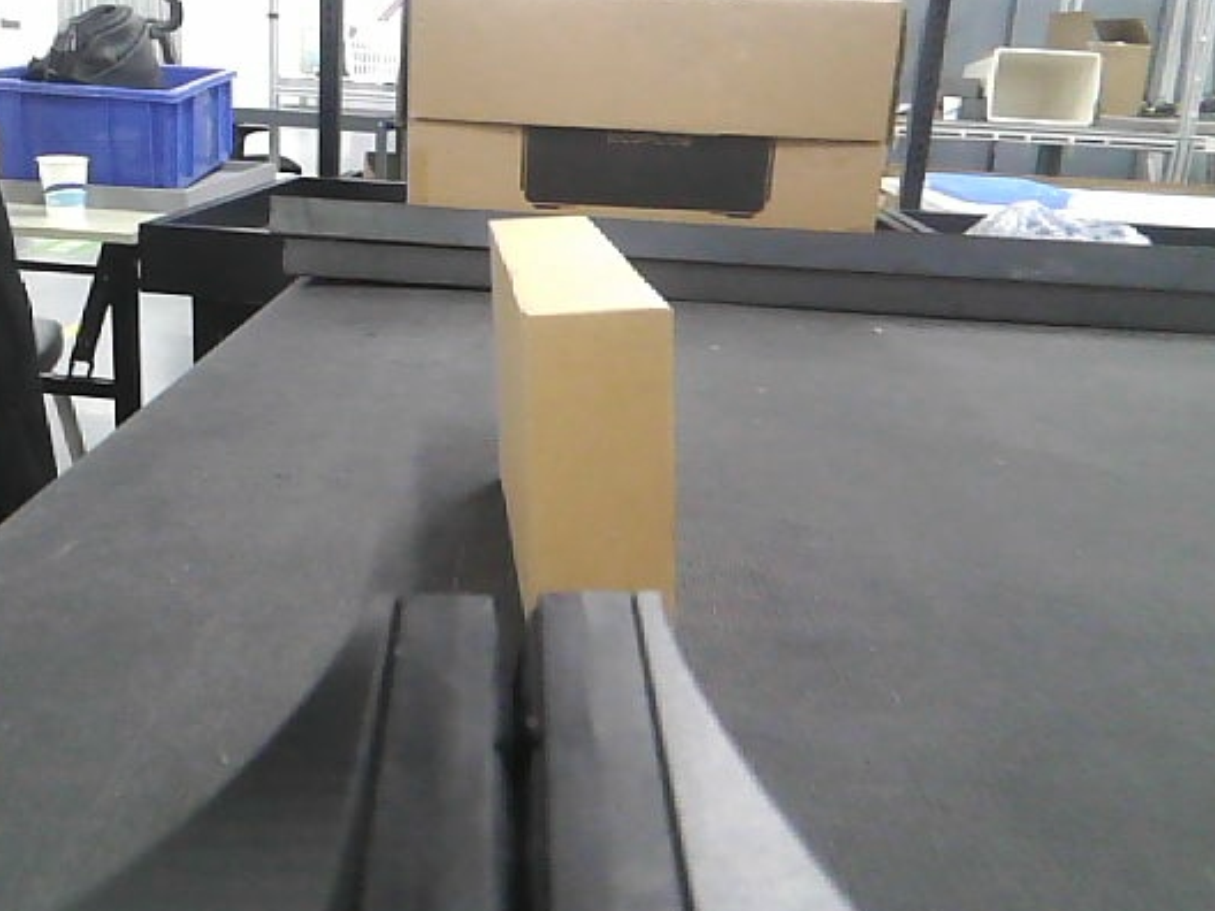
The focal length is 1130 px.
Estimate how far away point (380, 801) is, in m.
0.082
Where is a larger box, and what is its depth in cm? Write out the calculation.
Pixel: (721, 106)
Opposite edges: (405, 93), (888, 116)
Size in the image = √((888 - 405)² + (116 - 93)²) = 484 px
Actual size ≈ 44.0 cm
Depth = focal length · actual size / size in the image = 1130 · 44.0 / 484 = 102.7 cm
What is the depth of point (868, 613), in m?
0.506
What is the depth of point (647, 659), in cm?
9.9
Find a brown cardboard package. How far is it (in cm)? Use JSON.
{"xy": [583, 330], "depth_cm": 38.1}
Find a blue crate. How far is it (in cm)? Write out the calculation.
Pixel: (143, 139)
Opposite edges: (107, 88), (107, 182)
Size in the image = 182 - 88 = 94 px
Actual size ≈ 13.9 cm
Depth = focal length · actual size / size in the image = 1130 · 13.9 / 94 = 167.1 cm
